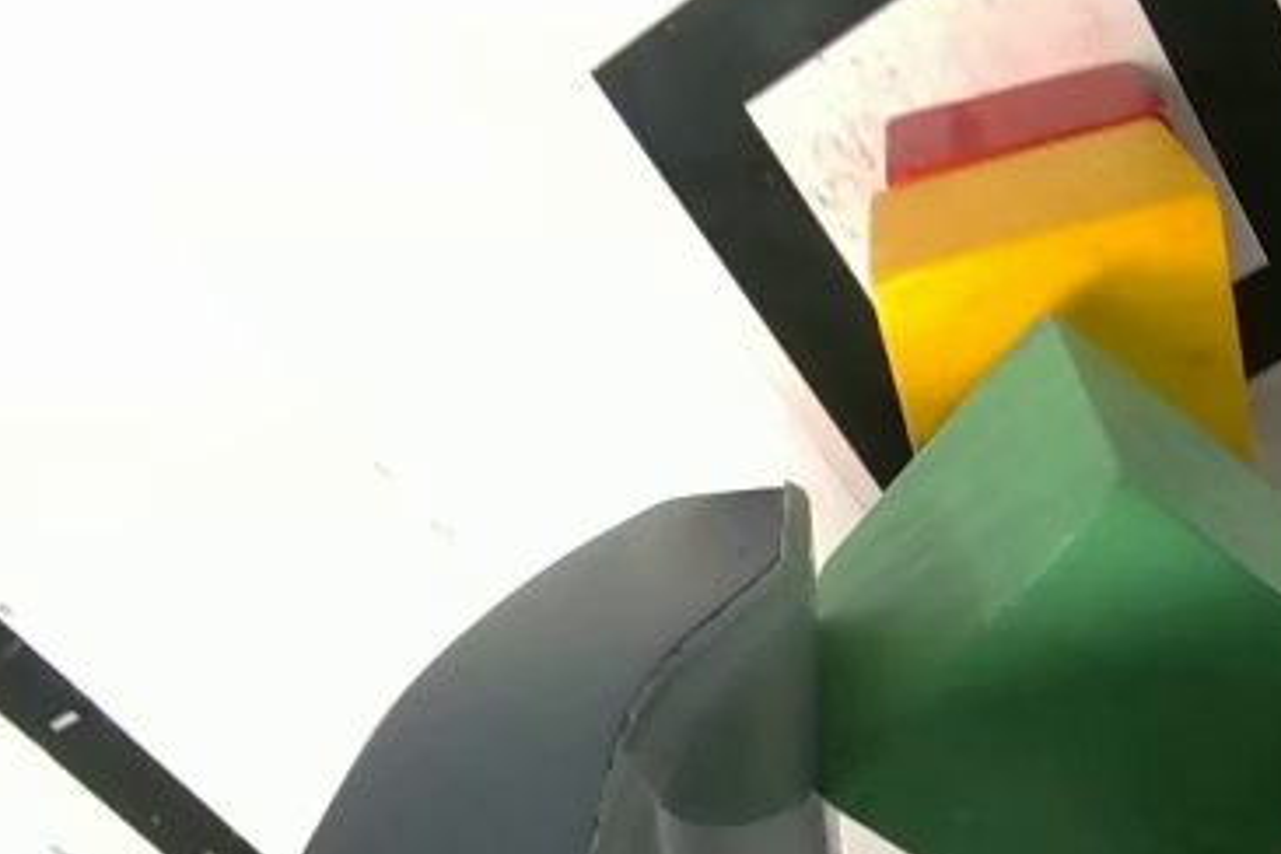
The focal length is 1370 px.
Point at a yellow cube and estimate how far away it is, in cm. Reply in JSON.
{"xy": [1097, 229], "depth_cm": 15.5}
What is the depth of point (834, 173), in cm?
22.9
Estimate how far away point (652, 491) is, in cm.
26.1
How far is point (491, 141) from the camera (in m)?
0.228
